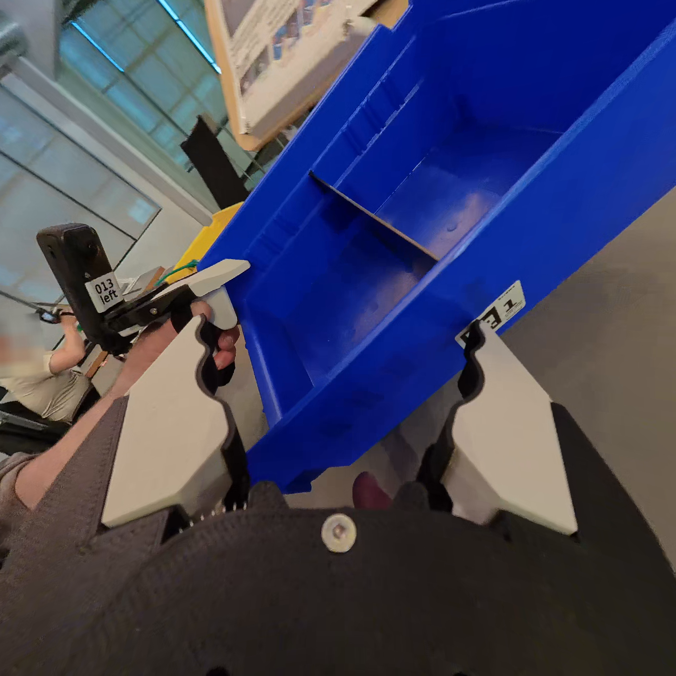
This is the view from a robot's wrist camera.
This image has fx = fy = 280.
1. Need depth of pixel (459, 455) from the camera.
67 mm.
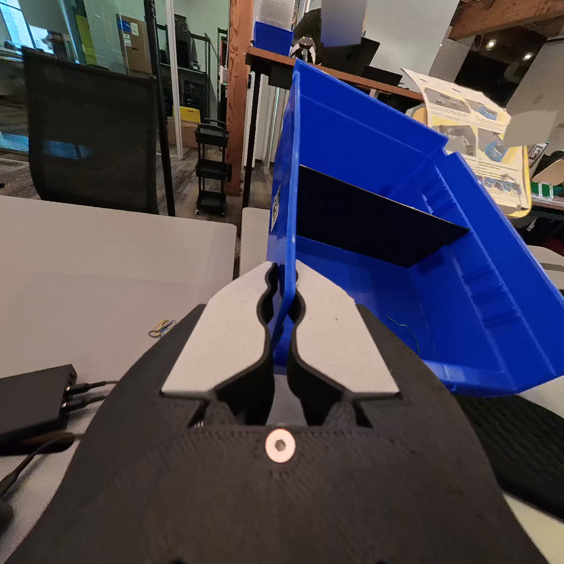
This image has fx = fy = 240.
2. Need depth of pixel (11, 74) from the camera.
4041 mm.
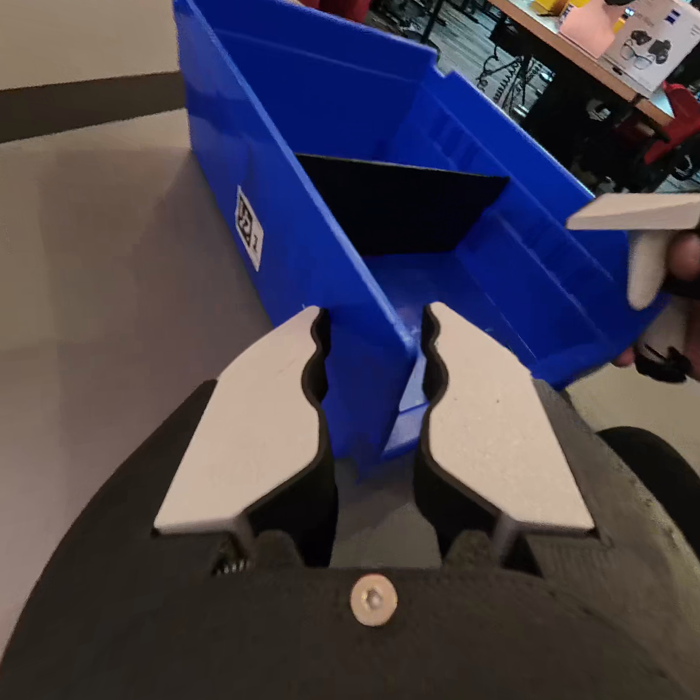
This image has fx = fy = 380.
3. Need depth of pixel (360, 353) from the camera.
134 mm.
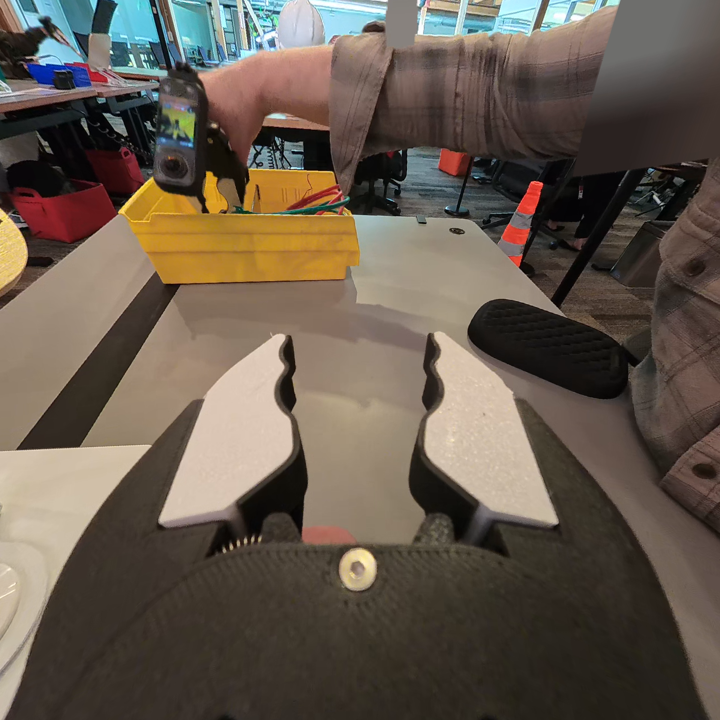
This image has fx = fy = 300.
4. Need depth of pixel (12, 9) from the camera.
2591 mm.
